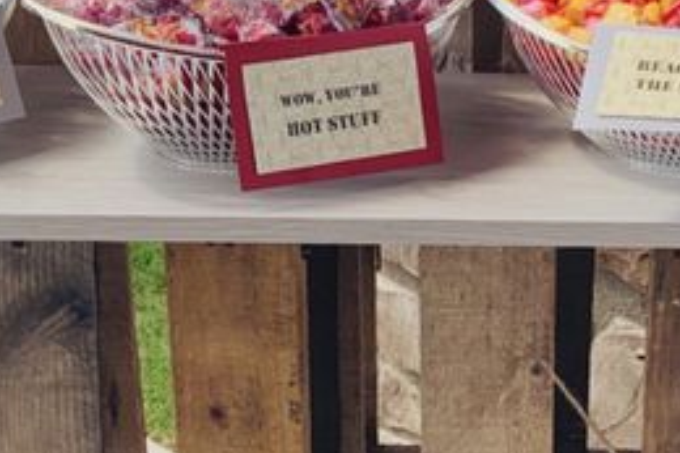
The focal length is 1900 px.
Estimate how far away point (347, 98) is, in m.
1.200
